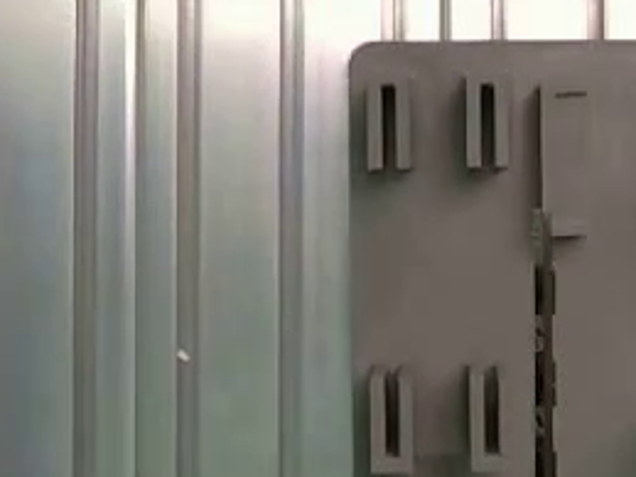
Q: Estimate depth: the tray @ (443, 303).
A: roughly 37.3 cm
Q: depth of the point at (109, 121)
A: roughly 39.1 cm
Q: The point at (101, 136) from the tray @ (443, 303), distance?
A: roughly 14.6 cm
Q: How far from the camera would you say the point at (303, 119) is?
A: roughly 38.1 cm
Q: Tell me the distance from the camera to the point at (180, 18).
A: roughly 38.7 cm
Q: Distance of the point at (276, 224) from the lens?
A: roughly 38.5 cm
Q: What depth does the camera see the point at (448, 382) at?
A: roughly 37.4 cm
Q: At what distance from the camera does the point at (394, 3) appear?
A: roughly 37.8 cm
